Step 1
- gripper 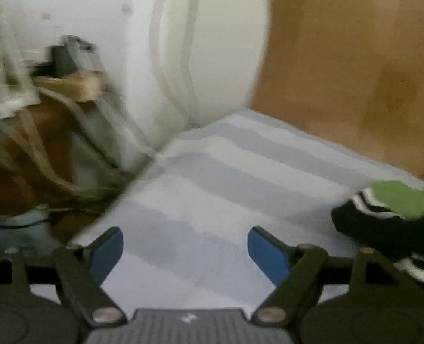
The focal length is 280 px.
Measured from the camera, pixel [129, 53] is 49.1 cm away.
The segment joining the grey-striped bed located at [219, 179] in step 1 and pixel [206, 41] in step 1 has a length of 34.1 cm.
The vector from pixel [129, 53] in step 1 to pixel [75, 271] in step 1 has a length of 50.9 cm.
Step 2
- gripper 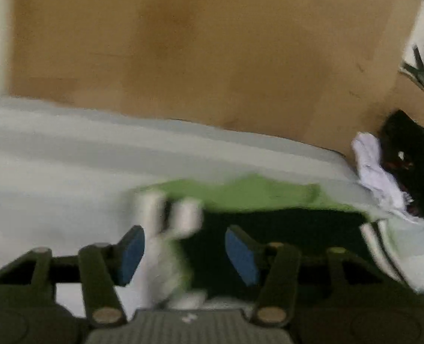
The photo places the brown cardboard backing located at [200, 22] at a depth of 38.7 cm.
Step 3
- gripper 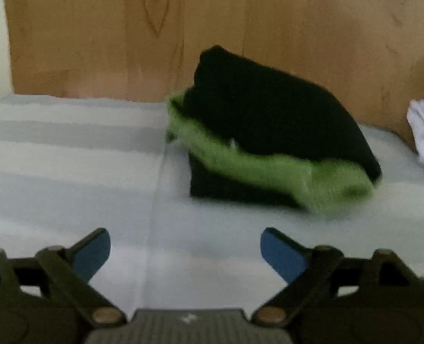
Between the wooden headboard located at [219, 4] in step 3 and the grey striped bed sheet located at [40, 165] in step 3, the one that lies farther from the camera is the wooden headboard.
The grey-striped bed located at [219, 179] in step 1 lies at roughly 39.3 cm from the camera.
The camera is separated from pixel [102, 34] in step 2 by 37.1 cm.
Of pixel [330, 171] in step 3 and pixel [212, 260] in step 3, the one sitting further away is pixel [330, 171] in step 3.
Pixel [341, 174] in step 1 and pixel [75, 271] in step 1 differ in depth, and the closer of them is pixel [75, 271] in step 1.
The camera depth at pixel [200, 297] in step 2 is 23.7 cm.
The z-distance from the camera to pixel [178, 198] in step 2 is 32.6 cm.
